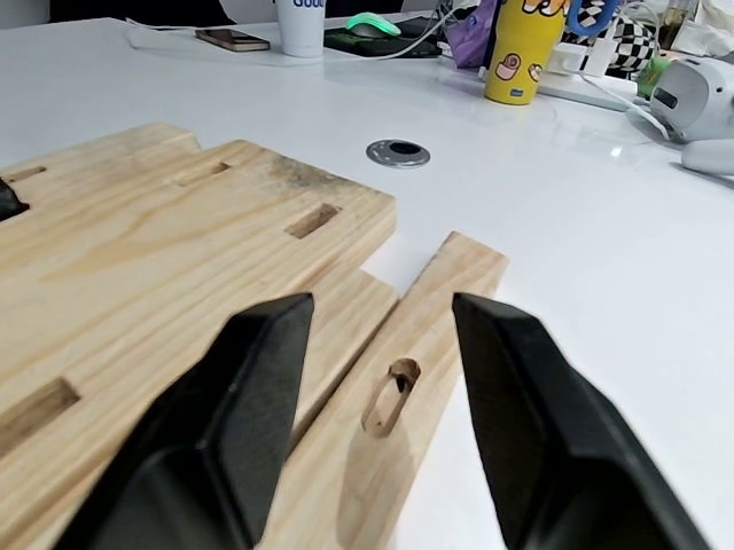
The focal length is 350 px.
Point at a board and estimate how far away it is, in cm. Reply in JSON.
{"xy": [348, 476], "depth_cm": 10.0}
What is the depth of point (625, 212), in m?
0.269
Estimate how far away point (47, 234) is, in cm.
15.9
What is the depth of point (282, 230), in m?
0.177
